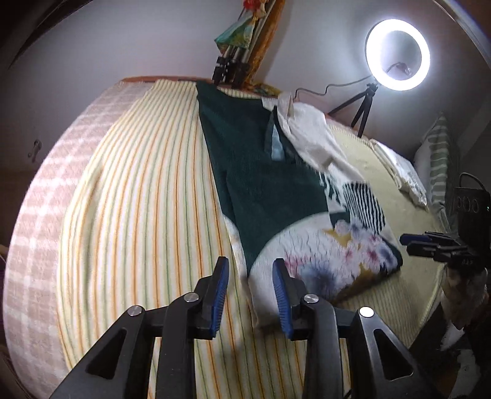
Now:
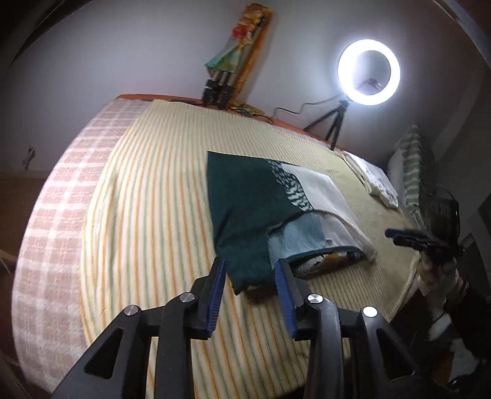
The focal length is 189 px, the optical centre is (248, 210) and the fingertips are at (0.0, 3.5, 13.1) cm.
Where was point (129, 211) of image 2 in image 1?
[109, 214]
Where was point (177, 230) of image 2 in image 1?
[166, 240]
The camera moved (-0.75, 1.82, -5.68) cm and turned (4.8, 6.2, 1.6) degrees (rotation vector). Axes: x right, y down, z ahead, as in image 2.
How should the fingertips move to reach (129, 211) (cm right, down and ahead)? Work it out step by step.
In image 1: (109, 214)
Lens distortion: too large to triangulate
Depth ≈ 17.8 cm
Right of the camera ≈ -13.1 cm
Down from the camera ≈ 0.1 cm
From the fingertips = (right, down, depth) − fingertips = (-13.1, 0.1, 17.8) − (0.0, 3.5, 13.1) = (-13.1, -3.4, 4.7) cm
Between the fingers? no
